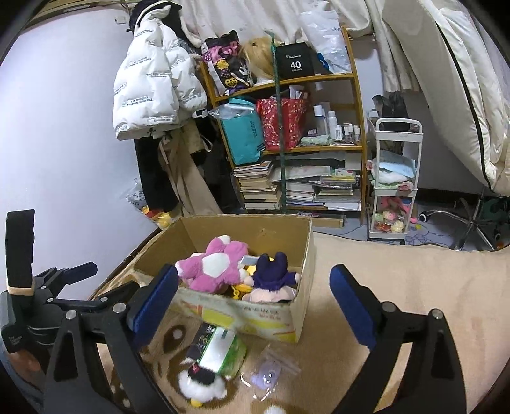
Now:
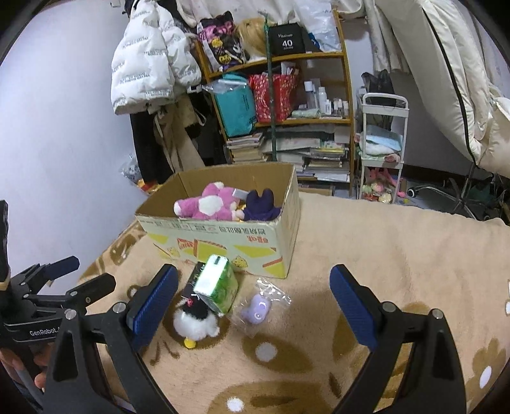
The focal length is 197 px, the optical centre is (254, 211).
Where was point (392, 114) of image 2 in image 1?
[407, 140]
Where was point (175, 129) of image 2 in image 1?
[180, 155]
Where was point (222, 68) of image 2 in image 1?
[228, 92]
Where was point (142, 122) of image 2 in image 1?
[146, 145]
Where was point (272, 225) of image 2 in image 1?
[286, 308]
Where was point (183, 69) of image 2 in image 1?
[187, 93]
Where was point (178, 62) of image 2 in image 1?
[182, 85]
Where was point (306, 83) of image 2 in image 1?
[315, 107]
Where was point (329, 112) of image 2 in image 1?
[339, 138]
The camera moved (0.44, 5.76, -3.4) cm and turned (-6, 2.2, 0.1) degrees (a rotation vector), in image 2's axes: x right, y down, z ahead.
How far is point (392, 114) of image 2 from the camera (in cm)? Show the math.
Same point in image 1: (407, 140)
Lens distortion: too large to triangulate
Depth: about 53.4 cm
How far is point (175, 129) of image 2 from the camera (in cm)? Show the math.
Same point in image 1: (180, 155)
Lens distortion: too large to triangulate
Depth: about 97.7 cm
